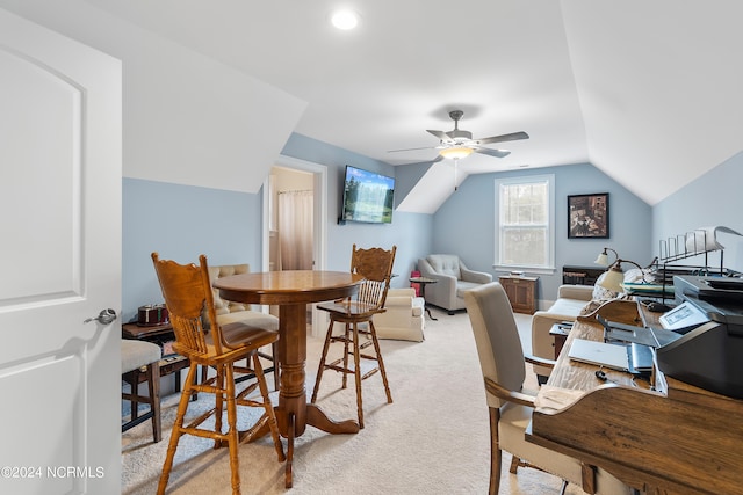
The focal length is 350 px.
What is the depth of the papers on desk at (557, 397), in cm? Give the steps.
Opposite edges: (538, 391), (581, 397)
Actual size: about 12.7 cm
Apparent size = sqrt((581 - 538)^2 + (397 - 391)^2) = 43 px
Depth = focal length * actual size / apparent size = 350 * 12.7 / 43 = 103.4 cm
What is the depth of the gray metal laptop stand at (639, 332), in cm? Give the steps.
Opposite edges: (596, 319), (680, 337)
Actual size: about 30.1 cm
Apparent size = sqrt((680 - 596)^2 + (337 - 319)^2) = 86 px
Depth = focal length * actual size / apparent size = 350 * 30.1 / 86 = 122.5 cm
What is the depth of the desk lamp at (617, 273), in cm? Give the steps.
Opposite edges: (603, 248), (643, 270)
Actual size: about 26.7 cm
Apparent size = sqrt((643 - 603)^2 + (270 - 248)^2) = 46 px
Depth = focal length * actual size / apparent size = 350 * 26.7 / 46 = 203.2 cm
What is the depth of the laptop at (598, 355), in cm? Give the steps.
Opposite edges: (569, 348), (628, 359)
Actual size: about 23.9 cm
Apparent size = sqrt((628 - 569)^2 + (359 - 348)^2) = 60 px
Depth = focal length * actual size / apparent size = 350 * 23.9 / 60 = 139.4 cm
